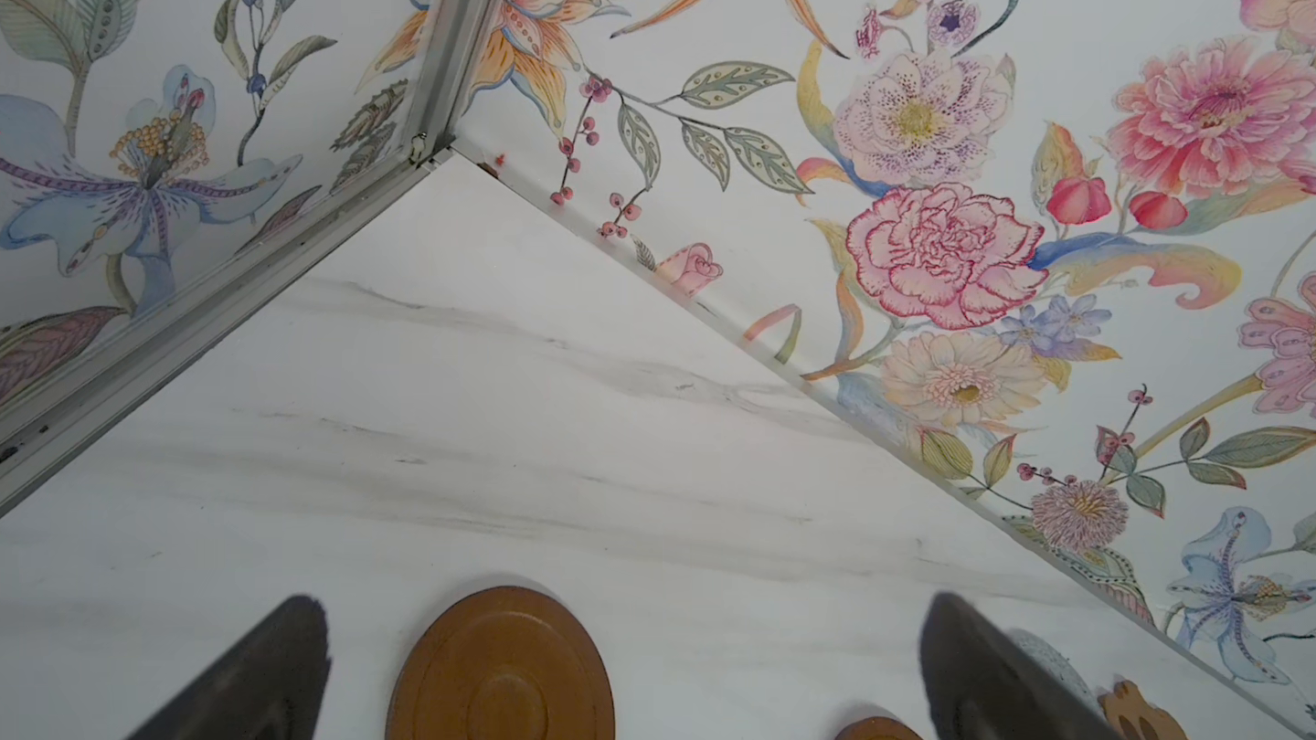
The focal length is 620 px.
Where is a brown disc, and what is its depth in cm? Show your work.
Pixel: (502, 714)
Edge pixels: (388, 715), (614, 715)
Size in pixels = 614 - 388 = 226 px
True size ~ 10.9 cm
Distance from the camera = focal length * true size / size in pixels = 620 * 10.9 / 226 = 29.9 cm
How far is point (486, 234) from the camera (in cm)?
50.4
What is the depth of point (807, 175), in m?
0.528
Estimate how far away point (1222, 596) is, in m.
0.622
